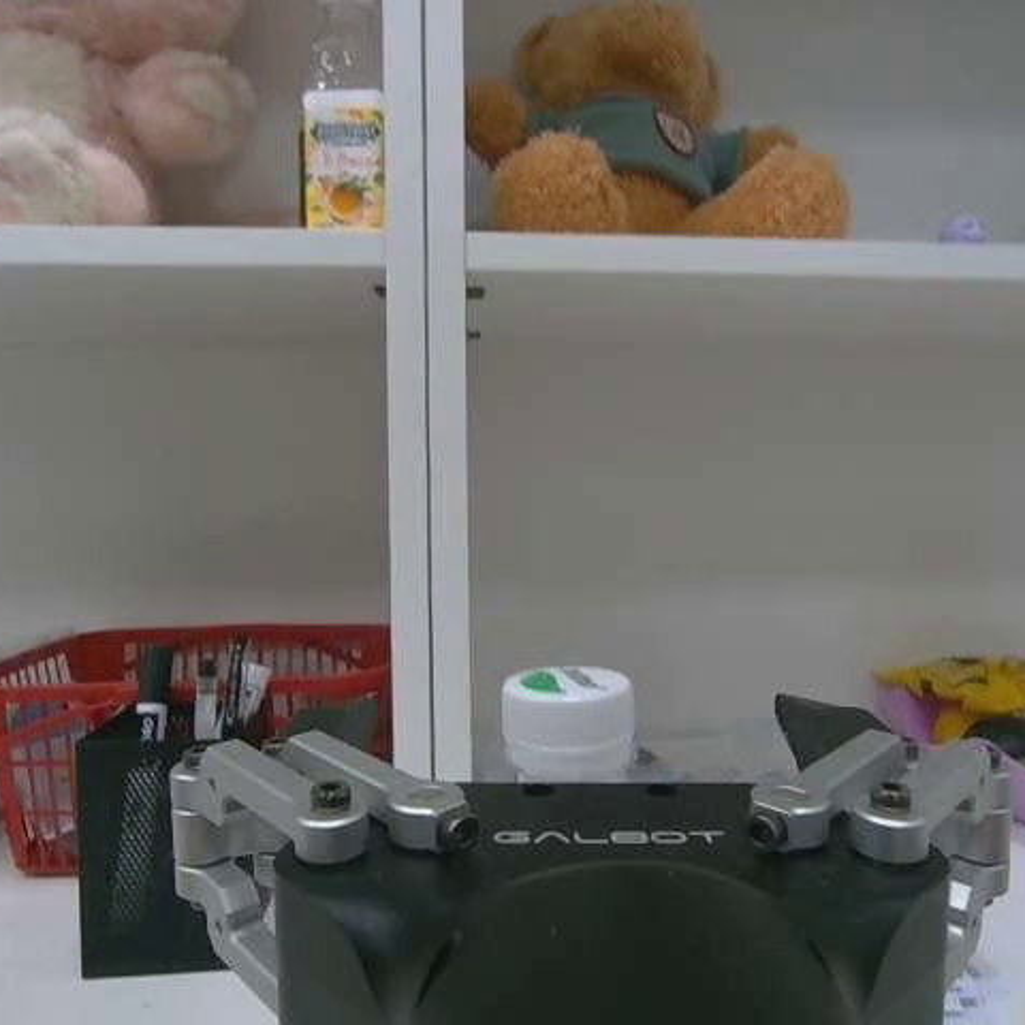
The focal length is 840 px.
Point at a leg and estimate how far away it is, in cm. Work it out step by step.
Position in the image: (556, 186)
Opposite edges: (494, 182), (618, 182)
Size in pixels = 618 - 494 = 124 px
Physical size ≈ 6.3 cm
Distance from the camera = focal length * physical size / size in pixels = 840 * 6.3 / 124 = 42.7 cm
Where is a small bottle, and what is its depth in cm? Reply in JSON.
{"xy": [342, 105], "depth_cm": 42.3}
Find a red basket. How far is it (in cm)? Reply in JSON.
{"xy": [39, 699], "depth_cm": 44.7}
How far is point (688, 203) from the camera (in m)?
0.524
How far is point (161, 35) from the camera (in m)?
0.515
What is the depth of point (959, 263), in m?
0.423
